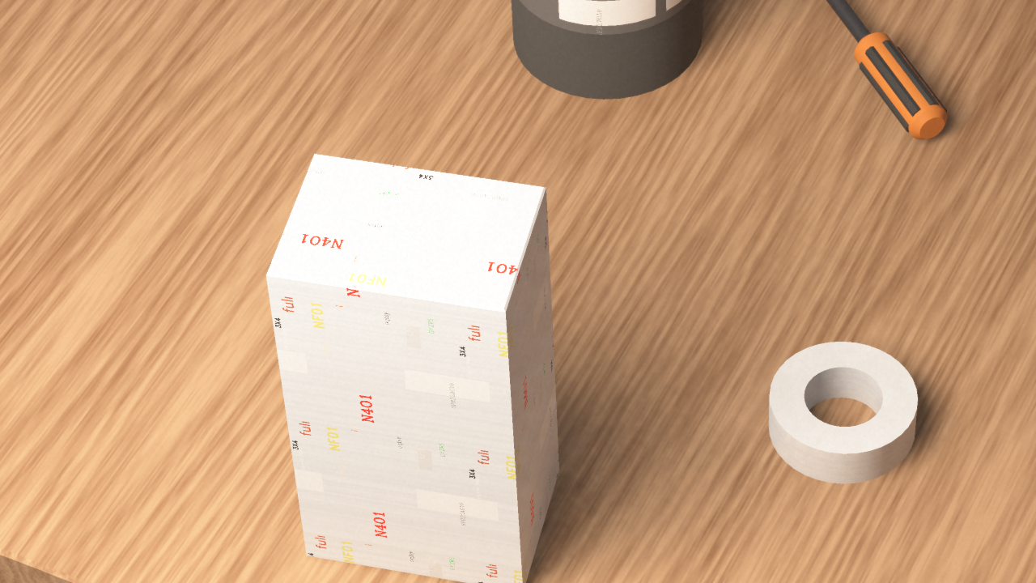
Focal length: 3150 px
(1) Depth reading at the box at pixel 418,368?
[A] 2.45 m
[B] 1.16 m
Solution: B
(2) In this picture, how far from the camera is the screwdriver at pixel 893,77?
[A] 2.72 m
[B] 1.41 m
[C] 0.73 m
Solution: B
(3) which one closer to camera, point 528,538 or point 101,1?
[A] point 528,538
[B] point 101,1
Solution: A
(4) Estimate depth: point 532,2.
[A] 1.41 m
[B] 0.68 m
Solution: A
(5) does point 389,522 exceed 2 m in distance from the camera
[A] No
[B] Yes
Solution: A
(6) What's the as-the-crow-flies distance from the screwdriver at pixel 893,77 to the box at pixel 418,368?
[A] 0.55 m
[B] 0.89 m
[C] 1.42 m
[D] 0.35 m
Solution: D
